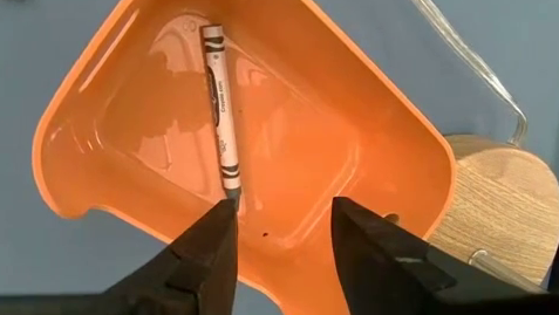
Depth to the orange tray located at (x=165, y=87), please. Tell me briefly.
That's 6.7 inches.
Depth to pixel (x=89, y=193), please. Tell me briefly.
That's 5.2 inches.
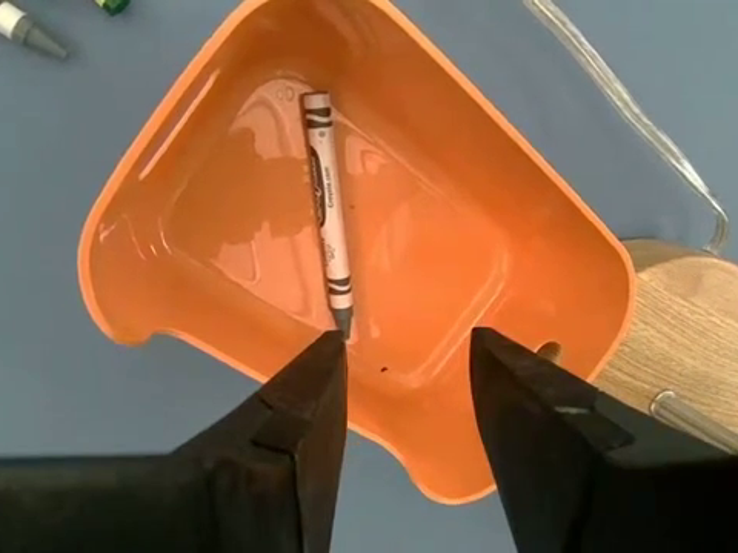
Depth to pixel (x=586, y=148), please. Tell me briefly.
That's 8.4 inches.
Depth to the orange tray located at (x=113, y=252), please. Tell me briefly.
That's 4.7 inches.
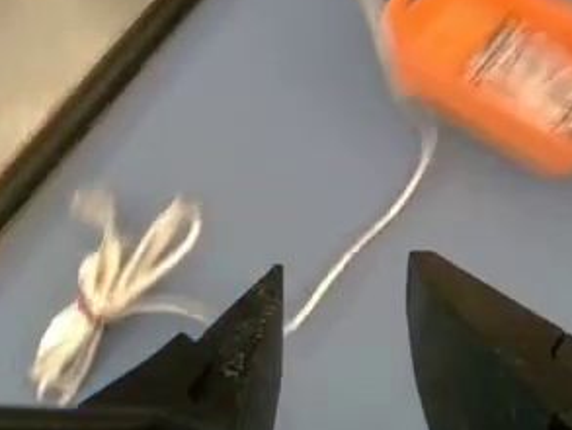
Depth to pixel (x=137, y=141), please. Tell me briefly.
That's 15.9 inches.
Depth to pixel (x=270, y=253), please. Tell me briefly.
That's 14.6 inches.
